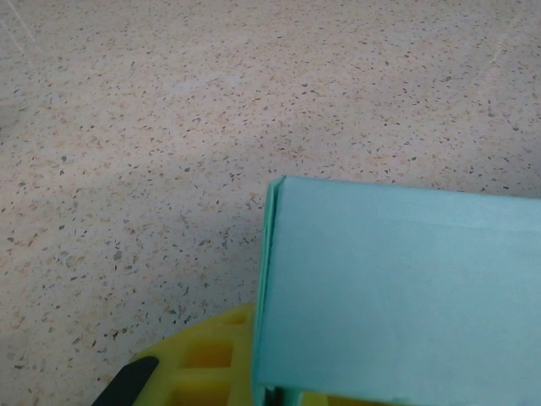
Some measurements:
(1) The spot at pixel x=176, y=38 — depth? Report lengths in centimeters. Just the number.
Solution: 28.3
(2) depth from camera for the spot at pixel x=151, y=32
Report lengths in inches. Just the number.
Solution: 11.4
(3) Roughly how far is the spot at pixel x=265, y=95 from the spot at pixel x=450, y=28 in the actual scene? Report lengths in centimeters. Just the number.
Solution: 18.6
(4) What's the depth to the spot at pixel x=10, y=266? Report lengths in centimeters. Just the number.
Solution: 16.4
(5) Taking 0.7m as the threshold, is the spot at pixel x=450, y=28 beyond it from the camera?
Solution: no
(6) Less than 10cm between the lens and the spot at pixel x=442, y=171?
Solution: no
